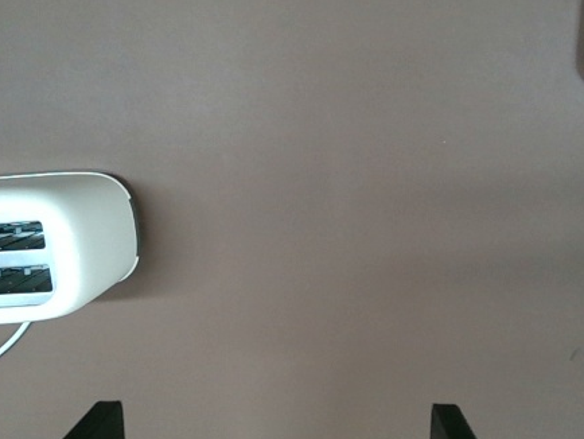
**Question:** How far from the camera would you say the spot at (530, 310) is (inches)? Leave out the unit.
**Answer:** 25.0

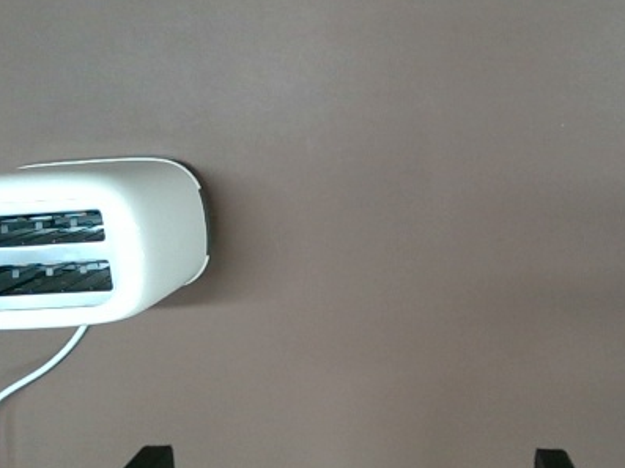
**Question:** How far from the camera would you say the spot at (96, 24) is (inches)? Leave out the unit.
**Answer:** 25.7

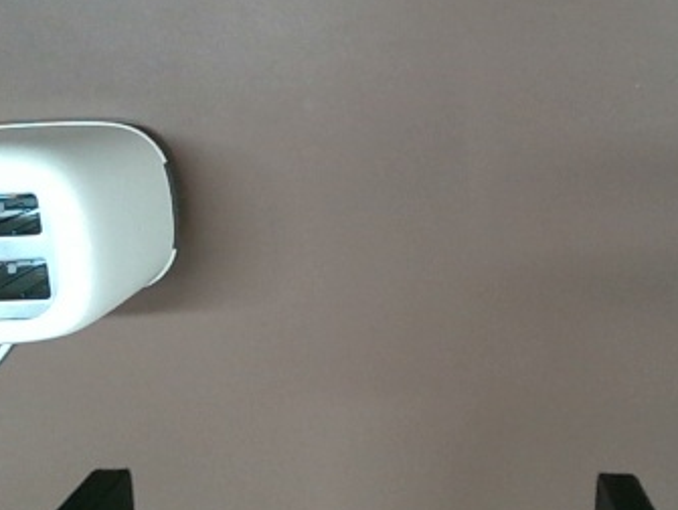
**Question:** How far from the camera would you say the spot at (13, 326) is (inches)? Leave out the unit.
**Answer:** 20.6

